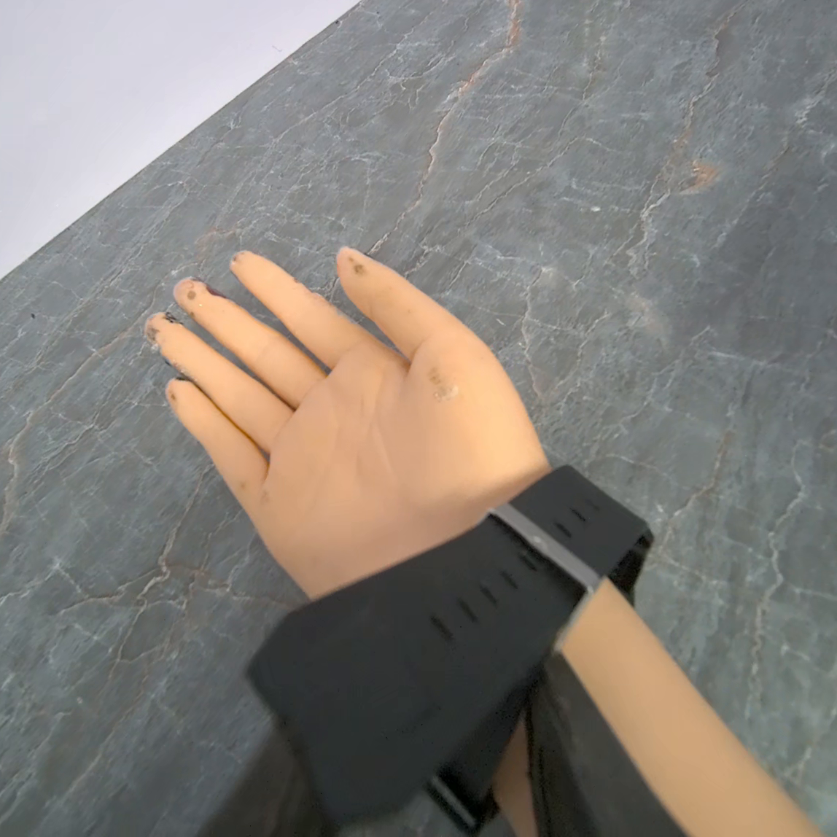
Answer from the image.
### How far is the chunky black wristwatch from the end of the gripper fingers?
roughly 3.4 centimetres

